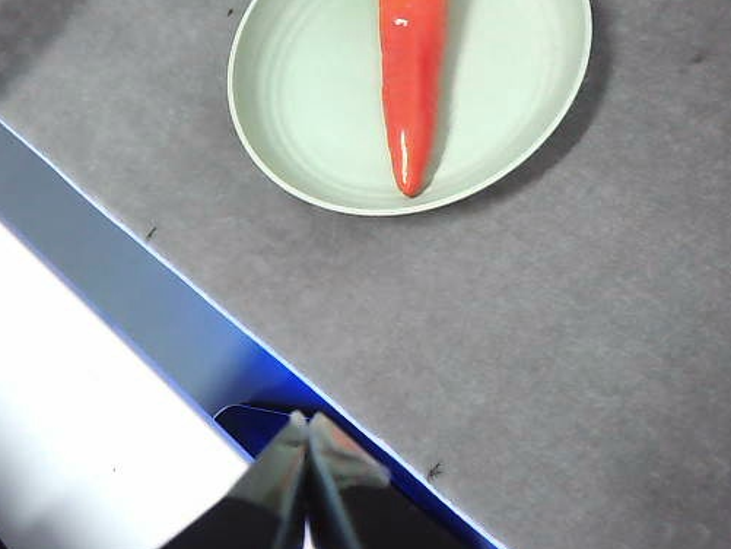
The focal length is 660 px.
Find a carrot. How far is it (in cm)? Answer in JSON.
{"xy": [413, 63], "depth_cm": 35.6}
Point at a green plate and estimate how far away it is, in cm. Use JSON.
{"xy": [312, 79], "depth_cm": 40.0}
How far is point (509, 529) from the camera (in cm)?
30.3
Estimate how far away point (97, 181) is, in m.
0.42
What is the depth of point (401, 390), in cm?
33.4
